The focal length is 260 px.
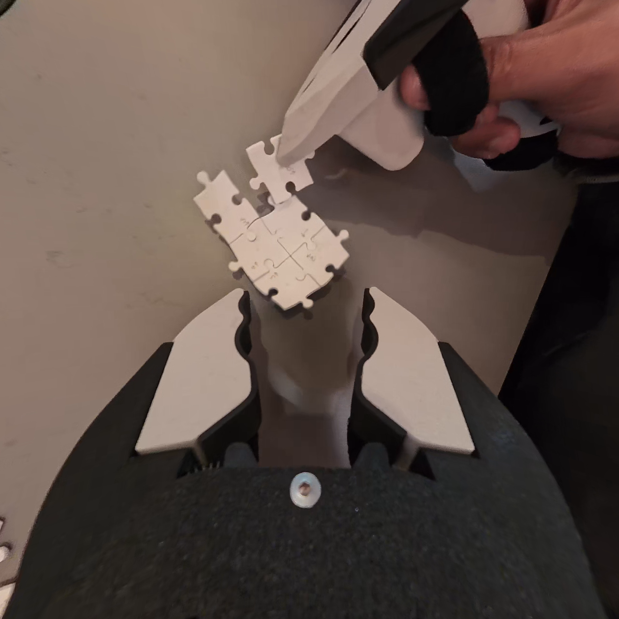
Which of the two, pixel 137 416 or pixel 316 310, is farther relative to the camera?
pixel 316 310

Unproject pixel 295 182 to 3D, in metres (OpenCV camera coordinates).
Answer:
(-0.008, -0.070, 0.143)

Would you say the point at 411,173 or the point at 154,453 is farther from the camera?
the point at 411,173

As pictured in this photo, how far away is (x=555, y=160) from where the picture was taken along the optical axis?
7.88 inches

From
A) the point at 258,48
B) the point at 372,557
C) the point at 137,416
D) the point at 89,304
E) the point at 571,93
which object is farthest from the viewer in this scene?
the point at 258,48

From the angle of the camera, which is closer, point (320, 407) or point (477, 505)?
point (477, 505)

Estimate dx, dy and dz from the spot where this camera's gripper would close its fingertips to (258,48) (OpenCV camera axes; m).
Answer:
(-0.031, -0.154, 0.020)

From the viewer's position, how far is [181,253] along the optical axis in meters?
0.147

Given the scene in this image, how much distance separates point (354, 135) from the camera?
119 mm

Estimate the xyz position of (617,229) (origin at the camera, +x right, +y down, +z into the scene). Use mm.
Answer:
(206, -54, 174)

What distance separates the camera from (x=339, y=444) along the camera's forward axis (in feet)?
0.513

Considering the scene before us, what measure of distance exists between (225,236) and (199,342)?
0.078 meters

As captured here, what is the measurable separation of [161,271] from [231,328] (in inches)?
3.02

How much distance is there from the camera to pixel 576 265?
18.7 centimetres

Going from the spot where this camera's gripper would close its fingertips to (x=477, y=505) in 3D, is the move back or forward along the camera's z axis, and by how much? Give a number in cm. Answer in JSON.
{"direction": "back", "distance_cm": 9.3}

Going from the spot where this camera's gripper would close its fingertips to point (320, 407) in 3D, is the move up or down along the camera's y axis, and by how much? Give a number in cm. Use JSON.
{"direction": "down", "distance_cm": 6.9}

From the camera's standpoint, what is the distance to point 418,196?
177mm

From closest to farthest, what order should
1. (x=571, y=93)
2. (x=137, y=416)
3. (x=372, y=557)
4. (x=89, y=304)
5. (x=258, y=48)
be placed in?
(x=372, y=557) < (x=137, y=416) < (x=571, y=93) < (x=89, y=304) < (x=258, y=48)

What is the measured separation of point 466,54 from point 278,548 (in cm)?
15.4

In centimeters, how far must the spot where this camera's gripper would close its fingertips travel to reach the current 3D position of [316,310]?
2.0

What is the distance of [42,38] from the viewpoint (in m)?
0.140

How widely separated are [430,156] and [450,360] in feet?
0.530

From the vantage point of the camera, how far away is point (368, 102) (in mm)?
104

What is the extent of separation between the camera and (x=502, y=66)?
0.099 metres

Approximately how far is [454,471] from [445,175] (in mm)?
191

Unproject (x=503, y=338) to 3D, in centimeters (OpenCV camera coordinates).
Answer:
(13.6, 2.0, 18.2)

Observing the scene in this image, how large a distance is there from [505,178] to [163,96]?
0.765 ft
